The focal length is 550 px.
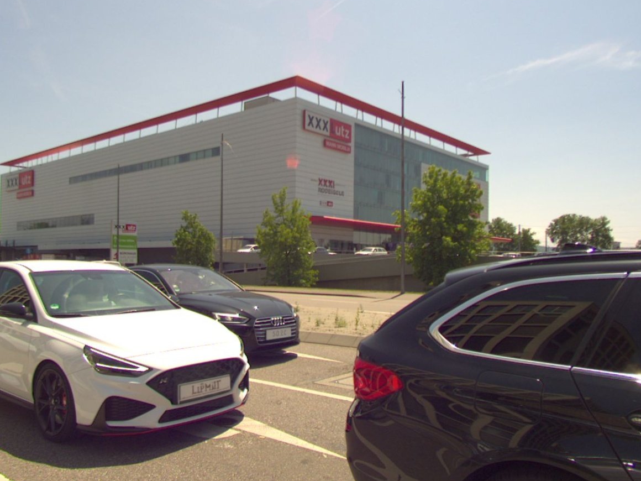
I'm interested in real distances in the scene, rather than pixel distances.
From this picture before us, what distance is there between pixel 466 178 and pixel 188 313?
1229 inches

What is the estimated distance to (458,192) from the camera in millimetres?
35128

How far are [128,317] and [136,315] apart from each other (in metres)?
0.19

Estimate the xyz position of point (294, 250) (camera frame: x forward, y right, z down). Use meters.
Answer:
(42.32, -2.03, 0.73)

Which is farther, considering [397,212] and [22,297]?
[397,212]

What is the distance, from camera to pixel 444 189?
3518 centimetres

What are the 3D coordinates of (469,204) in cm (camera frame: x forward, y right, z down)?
(3428, 887, -208)

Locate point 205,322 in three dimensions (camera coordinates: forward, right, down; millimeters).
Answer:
(5115, -1084, 749)

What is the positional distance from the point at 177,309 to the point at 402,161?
2702 cm

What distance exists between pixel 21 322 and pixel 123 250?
5277 centimetres

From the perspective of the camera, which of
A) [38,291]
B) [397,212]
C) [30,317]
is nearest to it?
[30,317]

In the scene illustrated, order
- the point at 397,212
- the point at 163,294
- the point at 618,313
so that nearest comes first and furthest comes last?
the point at 618,313
the point at 163,294
the point at 397,212

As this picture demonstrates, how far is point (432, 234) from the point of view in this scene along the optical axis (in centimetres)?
3501

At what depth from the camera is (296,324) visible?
7.94m

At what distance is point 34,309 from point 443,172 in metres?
32.3

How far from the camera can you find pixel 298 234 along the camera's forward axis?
42529 mm

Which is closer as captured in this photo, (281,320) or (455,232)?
(281,320)

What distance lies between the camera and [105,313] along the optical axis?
4.74 metres

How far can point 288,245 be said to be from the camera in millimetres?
41953

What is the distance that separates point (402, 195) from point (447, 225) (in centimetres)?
438

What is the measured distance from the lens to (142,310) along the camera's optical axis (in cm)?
512

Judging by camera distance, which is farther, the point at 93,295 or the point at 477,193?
the point at 477,193

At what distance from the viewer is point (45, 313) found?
4.60 m
